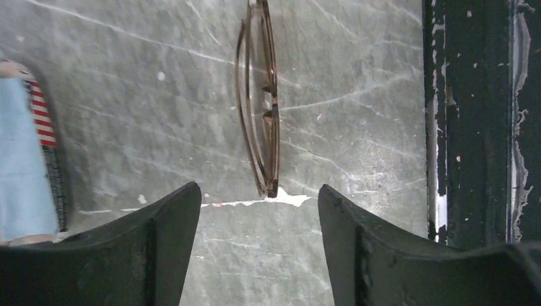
How far should I advance the hand so its fingertips are level with the light blue cloth at pixel (27, 206) (m)? Roughly is fine.
Answer:
0.03
Could you work out how far sideways the hand must move to line up with the light blue cloth at pixel (27, 206) (m)? Roughly is fine.
Answer:
0.21 left
